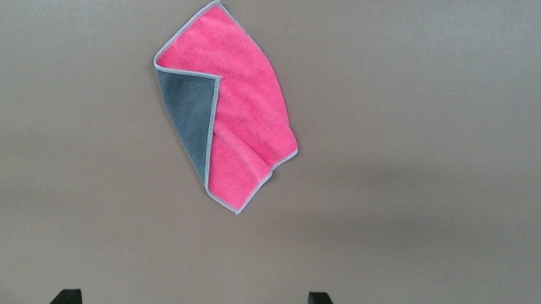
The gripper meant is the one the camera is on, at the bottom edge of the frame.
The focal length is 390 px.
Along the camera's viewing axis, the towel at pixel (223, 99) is 56 centimetres out.
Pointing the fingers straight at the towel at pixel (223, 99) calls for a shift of 1 centimetre to the right and 10 centimetres up.
